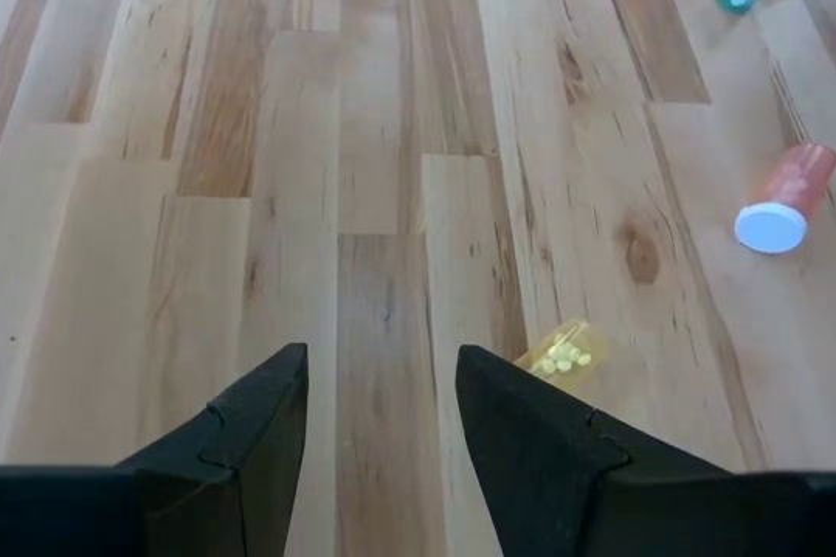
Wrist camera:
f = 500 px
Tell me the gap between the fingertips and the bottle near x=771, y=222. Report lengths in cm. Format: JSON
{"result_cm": 24.1}
